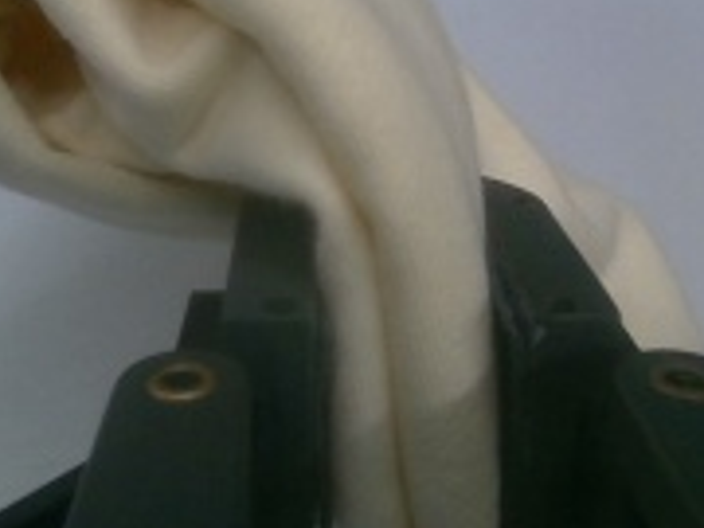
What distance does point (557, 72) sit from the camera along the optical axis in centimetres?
28.3

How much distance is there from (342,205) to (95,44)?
29 mm

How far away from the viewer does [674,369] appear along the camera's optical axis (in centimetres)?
7.5

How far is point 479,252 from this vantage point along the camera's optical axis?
0.285 feet

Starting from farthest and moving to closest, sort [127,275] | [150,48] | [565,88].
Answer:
[565,88], [127,275], [150,48]

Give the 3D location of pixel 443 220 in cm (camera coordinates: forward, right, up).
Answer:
(8.5, 0.9, 0.4)

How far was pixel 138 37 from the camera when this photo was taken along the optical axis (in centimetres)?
8.2

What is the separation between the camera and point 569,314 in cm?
8.1

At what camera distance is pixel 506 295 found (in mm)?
85

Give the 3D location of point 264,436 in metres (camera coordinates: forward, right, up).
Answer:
(0.078, -0.008, -0.015)

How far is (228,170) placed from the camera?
0.293 ft

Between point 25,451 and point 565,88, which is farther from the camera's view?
point 565,88

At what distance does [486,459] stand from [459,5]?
0.234m

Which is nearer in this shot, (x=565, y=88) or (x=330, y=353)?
(x=330, y=353)

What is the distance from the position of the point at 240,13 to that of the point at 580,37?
0.241 meters

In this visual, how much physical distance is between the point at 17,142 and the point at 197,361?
0.128 feet

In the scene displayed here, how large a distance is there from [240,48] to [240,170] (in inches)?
0.50

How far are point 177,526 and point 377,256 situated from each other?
0.037 m

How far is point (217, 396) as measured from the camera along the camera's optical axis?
0.227 ft

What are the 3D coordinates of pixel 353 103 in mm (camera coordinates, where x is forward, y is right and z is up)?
(83, 0, 16)

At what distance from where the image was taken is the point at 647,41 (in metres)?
0.307

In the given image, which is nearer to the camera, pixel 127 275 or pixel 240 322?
pixel 240 322

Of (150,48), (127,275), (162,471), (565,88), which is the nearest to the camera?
(162,471)
